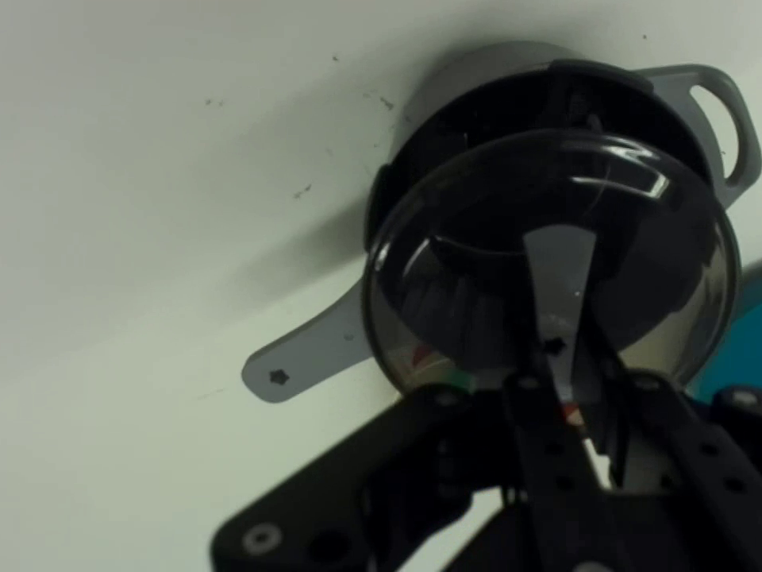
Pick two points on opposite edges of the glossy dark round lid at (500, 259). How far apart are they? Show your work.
True size: about 10.7 cm
Endpoints: (367, 262), (737, 254)
Apparent size = sqrt((737 - 367)^2 + (262 - 254)^2) = 370 px
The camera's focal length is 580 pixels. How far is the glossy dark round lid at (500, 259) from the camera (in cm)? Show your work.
Depth = focal length * true size / apparent size = 580 * 10.7 / 370 = 16.8 cm
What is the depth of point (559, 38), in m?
0.240
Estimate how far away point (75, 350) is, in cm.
31.0
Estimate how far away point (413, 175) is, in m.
0.177
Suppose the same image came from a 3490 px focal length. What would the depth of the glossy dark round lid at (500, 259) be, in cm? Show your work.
Depth = focal length * true size / apparent size = 3490 * 10.7 / 370 = 100.9 cm
